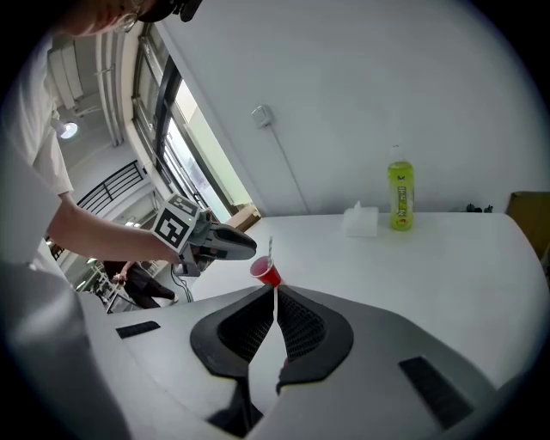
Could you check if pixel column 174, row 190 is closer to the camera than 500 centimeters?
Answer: yes
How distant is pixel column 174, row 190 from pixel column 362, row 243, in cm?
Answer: 402.3 centimeters
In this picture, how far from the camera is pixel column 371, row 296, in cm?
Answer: It's 20.5 centimeters away.
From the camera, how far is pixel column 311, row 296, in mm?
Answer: Looks like 85 millimeters.
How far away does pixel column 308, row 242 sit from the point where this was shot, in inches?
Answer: Approximately 17.3 inches.
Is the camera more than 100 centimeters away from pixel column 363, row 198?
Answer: no
